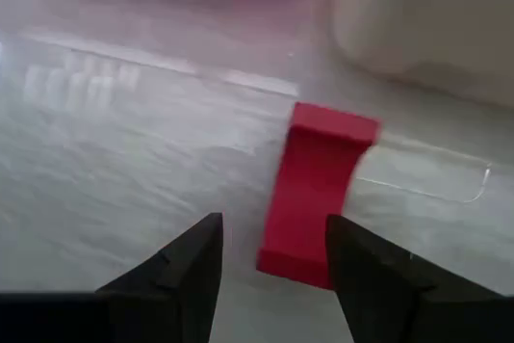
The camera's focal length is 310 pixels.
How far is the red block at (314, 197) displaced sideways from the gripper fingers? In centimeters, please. 1.5 centimeters right
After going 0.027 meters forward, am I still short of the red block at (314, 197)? no
